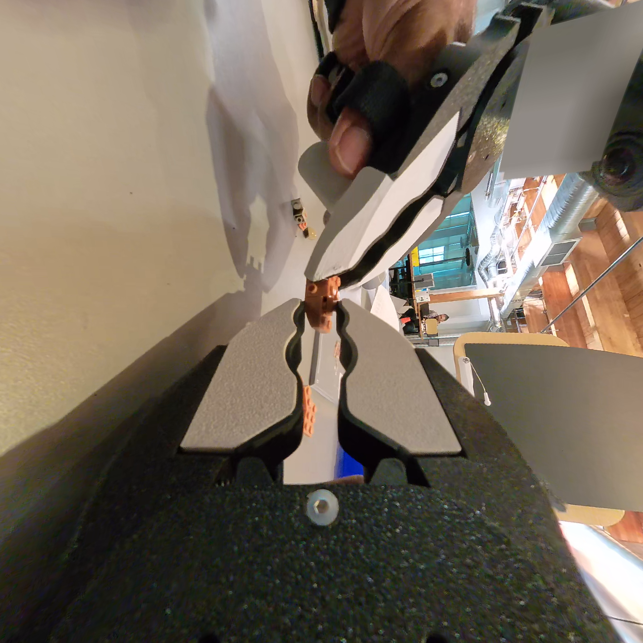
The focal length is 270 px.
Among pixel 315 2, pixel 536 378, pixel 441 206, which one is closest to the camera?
pixel 441 206

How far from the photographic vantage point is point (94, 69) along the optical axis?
0.283ft

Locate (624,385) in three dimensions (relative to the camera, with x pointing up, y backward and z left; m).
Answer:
(-0.128, -0.540, -0.606)

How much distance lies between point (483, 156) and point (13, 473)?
0.736ft

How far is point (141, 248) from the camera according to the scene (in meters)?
0.096

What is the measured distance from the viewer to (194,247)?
0.118m

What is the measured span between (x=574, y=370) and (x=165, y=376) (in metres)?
0.734

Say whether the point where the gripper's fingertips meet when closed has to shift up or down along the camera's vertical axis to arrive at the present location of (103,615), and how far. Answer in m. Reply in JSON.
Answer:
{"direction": "down", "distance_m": 0.051}

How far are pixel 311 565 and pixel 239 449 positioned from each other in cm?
2.8

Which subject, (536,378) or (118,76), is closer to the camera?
(118,76)

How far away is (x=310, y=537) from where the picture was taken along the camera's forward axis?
0.046 metres

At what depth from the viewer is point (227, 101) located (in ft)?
0.489

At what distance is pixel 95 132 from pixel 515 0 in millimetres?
181

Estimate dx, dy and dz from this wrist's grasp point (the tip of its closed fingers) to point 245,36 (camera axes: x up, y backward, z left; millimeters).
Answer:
(172, -27, 48)

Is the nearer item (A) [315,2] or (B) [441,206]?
(B) [441,206]

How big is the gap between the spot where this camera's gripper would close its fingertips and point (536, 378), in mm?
605

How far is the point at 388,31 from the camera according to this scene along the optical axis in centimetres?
11.8

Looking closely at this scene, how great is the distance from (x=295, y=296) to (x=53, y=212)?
143 mm

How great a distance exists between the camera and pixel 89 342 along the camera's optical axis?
7.9cm

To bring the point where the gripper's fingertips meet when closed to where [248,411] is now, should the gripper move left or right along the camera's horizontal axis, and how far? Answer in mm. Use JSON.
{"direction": "left", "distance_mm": 19}

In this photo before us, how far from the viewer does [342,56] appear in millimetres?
163

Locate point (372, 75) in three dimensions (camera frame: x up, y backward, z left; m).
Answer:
(0.101, -0.111, -0.021)

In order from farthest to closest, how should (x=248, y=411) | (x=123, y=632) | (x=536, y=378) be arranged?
(x=536, y=378) > (x=248, y=411) > (x=123, y=632)

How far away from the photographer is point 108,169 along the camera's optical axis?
8.7 cm

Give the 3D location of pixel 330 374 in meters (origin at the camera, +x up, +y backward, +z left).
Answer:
(-0.050, -0.253, -0.008)

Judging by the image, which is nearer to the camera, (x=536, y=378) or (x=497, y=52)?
(x=497, y=52)

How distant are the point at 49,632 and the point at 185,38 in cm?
19.5
